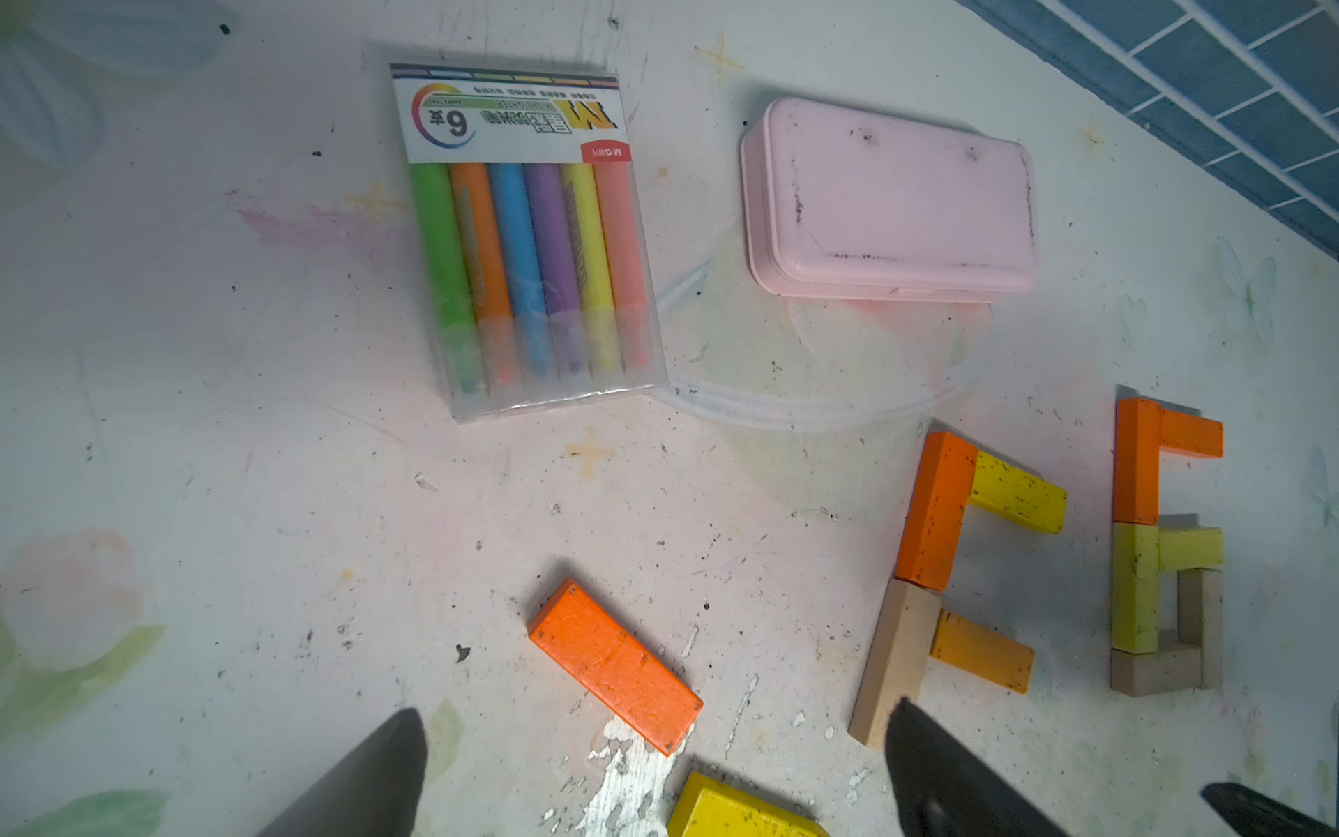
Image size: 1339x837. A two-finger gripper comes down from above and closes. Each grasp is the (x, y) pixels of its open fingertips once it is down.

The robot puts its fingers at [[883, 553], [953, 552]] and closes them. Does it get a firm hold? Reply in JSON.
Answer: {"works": true}

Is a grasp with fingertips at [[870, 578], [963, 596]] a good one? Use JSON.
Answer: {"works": true}

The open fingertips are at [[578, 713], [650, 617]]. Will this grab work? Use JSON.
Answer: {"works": true}

